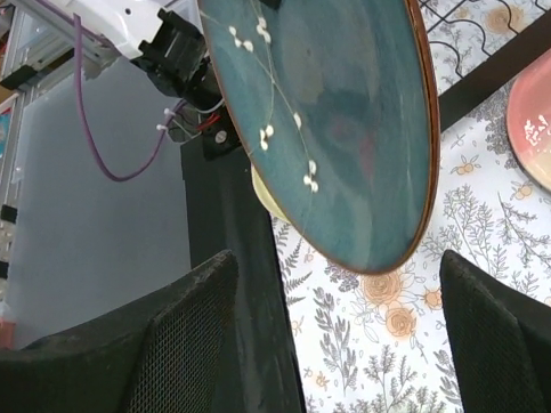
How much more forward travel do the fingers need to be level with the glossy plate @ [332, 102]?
Around 3.9 in to go.
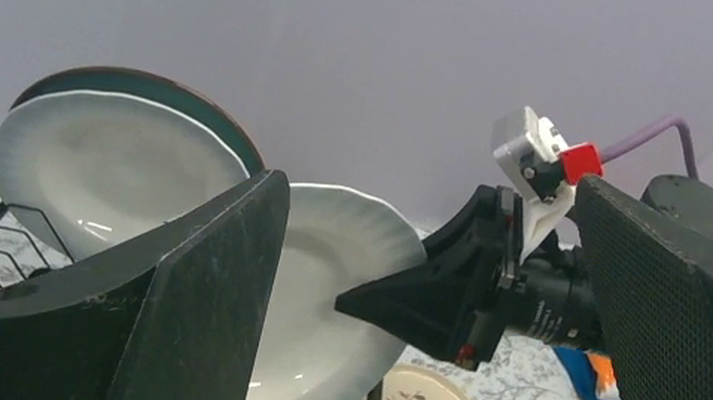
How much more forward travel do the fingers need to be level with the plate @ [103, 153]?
Around 7.8 in to go.
